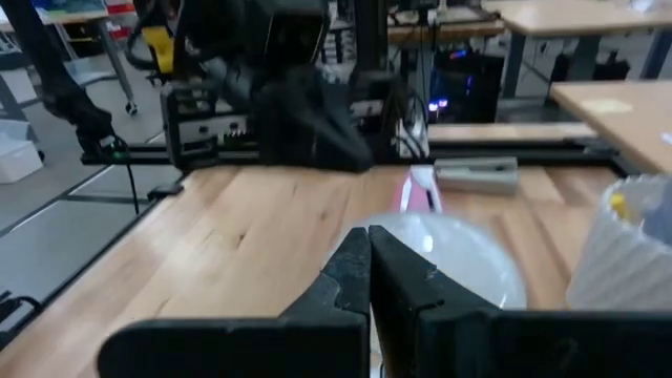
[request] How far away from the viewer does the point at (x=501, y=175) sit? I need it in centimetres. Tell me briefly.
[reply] The point at (x=501, y=175) lies at roughly 50 centimetres from the camera.
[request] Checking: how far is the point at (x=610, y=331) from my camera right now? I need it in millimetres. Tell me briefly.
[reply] The distance from the camera to the point at (x=610, y=331) is 34 millimetres.
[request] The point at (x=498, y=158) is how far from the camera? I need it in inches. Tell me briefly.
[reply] The point at (x=498, y=158) appears at a camera distance of 22 inches.
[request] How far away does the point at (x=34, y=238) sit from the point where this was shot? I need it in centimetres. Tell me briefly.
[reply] The point at (x=34, y=238) appears at a camera distance of 178 centimetres.
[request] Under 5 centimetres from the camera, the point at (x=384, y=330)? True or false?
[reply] False
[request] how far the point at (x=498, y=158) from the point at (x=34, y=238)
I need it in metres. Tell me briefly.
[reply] Between the point at (x=498, y=158) and the point at (x=34, y=238), the distance is 2.25 metres.
